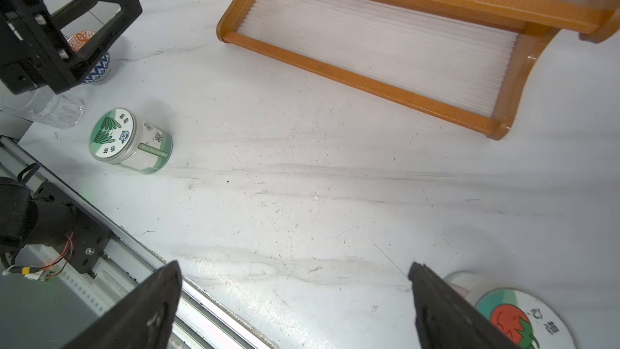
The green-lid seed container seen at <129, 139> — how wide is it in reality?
Measured across, the green-lid seed container seen at <129, 139> comes to 7.3 cm.

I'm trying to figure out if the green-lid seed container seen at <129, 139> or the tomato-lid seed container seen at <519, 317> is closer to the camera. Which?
The nearer to the camera, of the green-lid seed container seen at <129, 139> and the tomato-lid seed container seen at <519, 317>, is the tomato-lid seed container.

